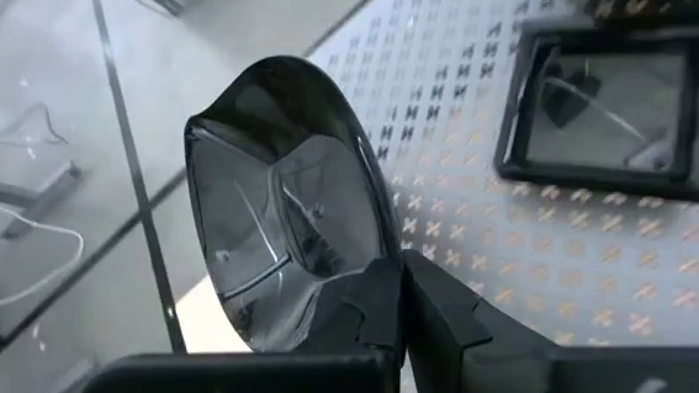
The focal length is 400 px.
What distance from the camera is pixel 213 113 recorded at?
0.158 m

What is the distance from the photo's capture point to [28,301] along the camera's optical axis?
6.690ft

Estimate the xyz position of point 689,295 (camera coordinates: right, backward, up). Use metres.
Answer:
(0.110, -0.126, -0.032)

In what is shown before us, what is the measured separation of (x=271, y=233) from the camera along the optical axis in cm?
15.9

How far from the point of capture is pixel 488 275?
0.161 m

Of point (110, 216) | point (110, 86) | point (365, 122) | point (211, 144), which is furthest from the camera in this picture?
point (110, 86)

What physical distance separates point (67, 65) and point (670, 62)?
342.8cm

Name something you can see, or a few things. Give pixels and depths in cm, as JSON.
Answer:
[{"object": "black glossy rounded plate", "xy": [282, 202], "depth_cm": 15.7}]

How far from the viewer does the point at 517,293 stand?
15.2 cm

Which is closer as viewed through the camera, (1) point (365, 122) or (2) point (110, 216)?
(1) point (365, 122)

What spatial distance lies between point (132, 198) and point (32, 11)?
257.3 centimetres

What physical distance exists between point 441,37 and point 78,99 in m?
2.976

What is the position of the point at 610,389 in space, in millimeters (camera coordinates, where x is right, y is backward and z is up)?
(24, -35, -18)

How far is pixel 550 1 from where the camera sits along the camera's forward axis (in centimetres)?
18.3

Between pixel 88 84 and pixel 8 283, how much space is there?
1259mm

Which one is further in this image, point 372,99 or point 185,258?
point 185,258

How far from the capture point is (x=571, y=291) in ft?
0.466

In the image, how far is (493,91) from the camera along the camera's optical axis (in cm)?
18.4
